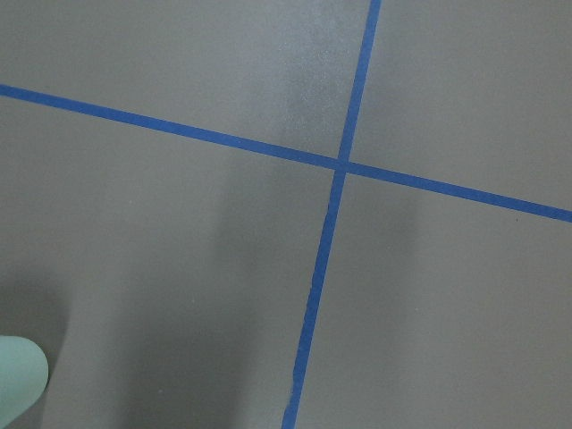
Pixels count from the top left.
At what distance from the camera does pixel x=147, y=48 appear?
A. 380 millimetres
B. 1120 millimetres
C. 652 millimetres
A
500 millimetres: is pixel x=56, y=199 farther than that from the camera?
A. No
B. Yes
A
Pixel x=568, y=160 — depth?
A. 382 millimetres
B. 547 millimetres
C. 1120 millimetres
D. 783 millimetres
A
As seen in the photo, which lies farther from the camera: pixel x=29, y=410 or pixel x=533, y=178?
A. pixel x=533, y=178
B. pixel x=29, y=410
A
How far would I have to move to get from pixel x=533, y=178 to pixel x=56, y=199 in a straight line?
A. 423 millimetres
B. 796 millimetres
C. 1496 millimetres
A
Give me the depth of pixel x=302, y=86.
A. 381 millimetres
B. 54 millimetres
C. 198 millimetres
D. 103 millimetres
A
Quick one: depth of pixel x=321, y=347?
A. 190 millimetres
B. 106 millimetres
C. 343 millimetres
C
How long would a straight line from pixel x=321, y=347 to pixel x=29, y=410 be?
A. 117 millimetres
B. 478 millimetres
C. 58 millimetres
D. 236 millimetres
D
